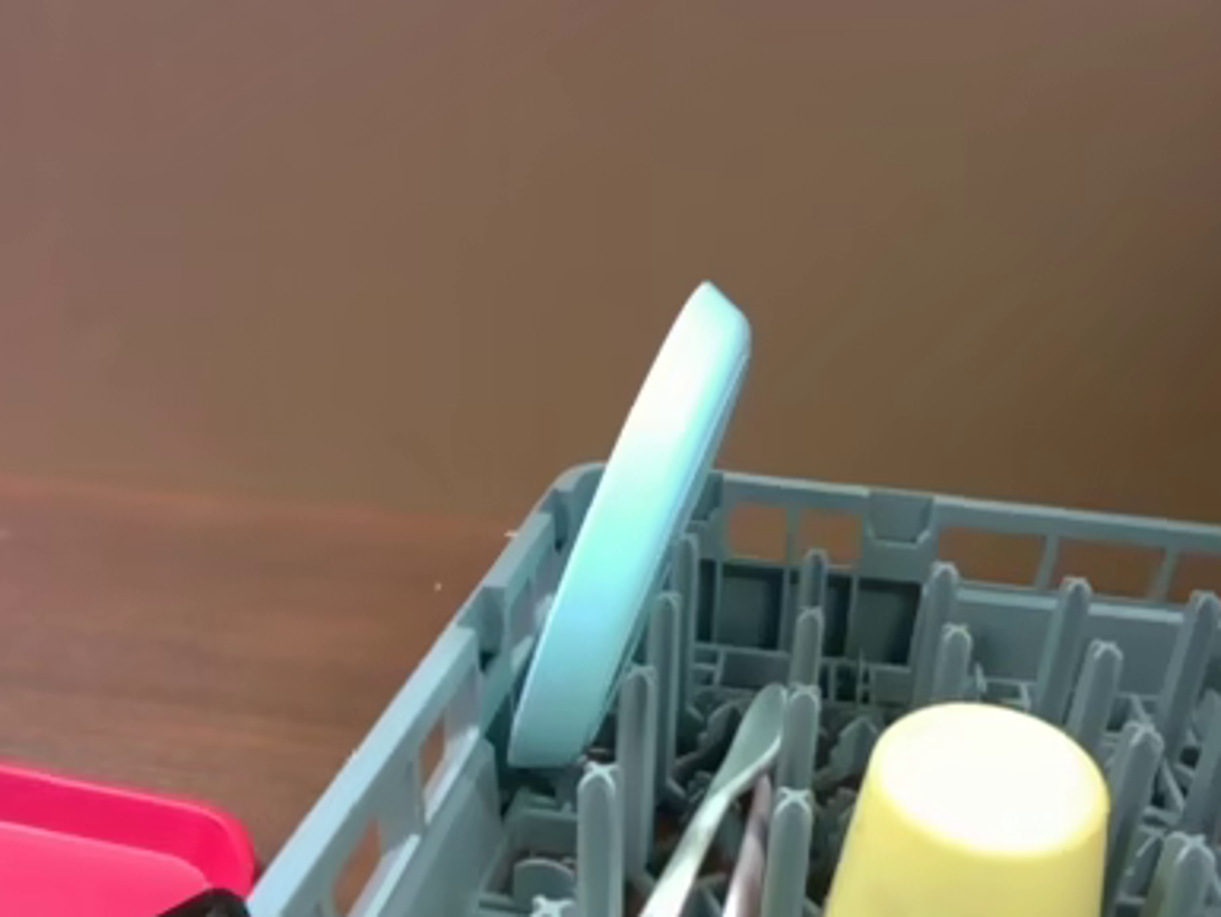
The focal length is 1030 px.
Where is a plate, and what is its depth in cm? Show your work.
Location: (639, 525)
Edge pixels: (529, 766), (729, 303)
Apparent size = sqrt((729 - 529)^2 + (766 - 303)^2) = 504 px
Physical size: about 15.1 cm
Depth = focal length * physical size / apparent size = 1030 * 15.1 / 504 = 30.9 cm
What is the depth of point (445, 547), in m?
0.600
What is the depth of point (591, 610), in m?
0.287
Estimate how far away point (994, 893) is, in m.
0.227
